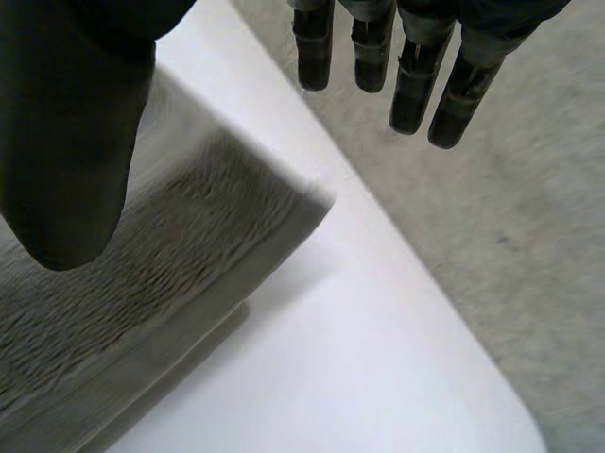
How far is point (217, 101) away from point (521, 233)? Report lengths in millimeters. 398
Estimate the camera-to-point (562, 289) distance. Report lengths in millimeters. 454
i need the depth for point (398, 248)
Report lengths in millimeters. 495
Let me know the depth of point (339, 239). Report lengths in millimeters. 388
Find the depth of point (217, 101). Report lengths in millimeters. 383
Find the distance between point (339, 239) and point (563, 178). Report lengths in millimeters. 283
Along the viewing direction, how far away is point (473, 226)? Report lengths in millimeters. 491
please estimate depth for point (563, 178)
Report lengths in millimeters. 435
